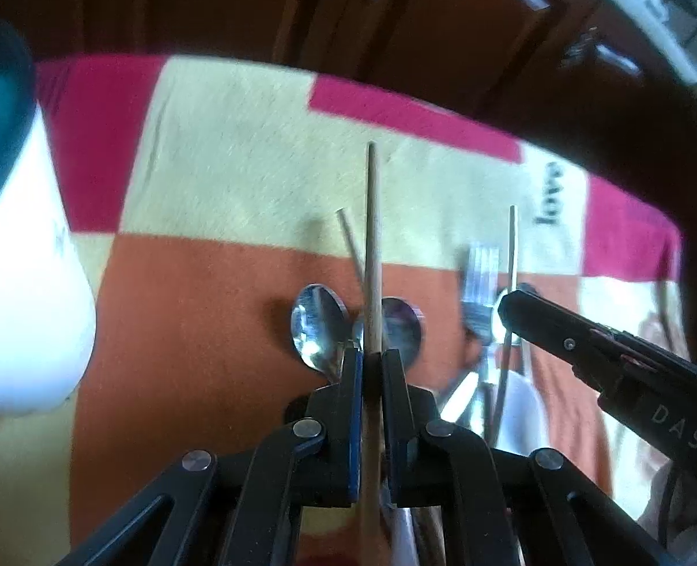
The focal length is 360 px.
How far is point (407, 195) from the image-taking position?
0.712 feet

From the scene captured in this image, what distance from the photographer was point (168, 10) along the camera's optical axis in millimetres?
396

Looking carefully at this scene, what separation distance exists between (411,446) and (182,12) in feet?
2.132

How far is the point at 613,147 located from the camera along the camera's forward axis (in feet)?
2.213

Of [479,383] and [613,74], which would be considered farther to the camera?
[613,74]

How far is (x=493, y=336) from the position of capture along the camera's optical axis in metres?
0.212

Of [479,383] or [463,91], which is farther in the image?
[463,91]

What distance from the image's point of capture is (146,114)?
16.4cm

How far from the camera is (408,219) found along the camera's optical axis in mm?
219

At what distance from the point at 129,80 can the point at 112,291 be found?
12.4 cm

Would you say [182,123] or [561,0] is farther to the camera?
[561,0]

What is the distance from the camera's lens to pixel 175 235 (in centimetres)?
17.7

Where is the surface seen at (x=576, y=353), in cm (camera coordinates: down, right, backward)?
(2.7, 8.6, -11.3)

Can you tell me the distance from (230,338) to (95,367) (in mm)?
73

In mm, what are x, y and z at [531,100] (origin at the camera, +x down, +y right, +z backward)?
(-380, 375, -594)

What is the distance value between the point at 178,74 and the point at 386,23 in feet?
1.502

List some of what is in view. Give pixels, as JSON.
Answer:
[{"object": "thin wooden chopstick", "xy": [372, 245]}]

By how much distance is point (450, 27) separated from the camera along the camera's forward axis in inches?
18.50
